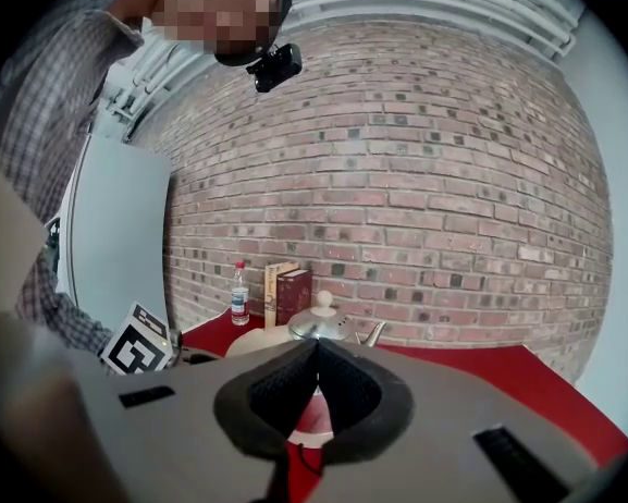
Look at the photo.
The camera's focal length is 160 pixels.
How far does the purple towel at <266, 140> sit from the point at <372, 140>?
No purple towel in this image
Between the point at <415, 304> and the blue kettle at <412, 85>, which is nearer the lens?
Can't see any blue kettle
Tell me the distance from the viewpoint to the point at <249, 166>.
~62.3 cm
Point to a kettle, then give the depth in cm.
<319, 327>, 20.5 cm
